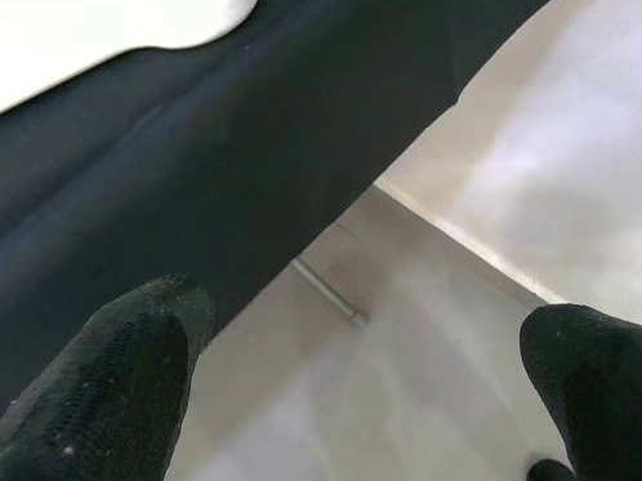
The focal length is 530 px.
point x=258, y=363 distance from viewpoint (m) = 0.880
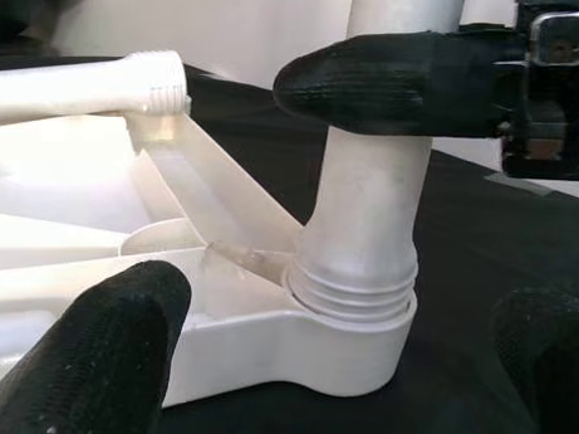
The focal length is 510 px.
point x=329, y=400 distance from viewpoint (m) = 0.200
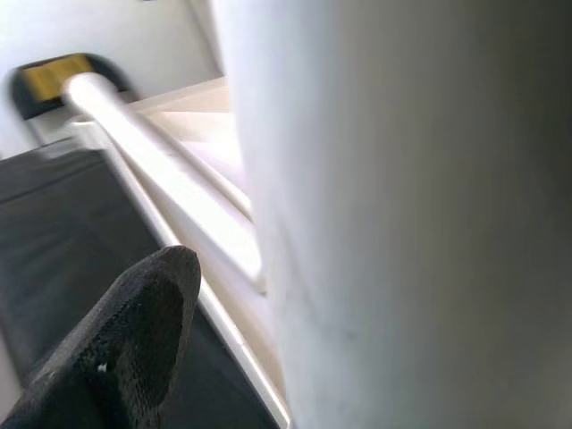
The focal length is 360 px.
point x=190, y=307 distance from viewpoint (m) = 0.085
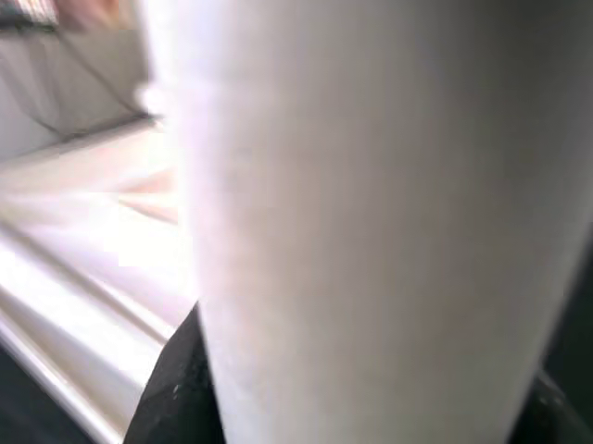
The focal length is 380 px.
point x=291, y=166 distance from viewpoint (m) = 0.081
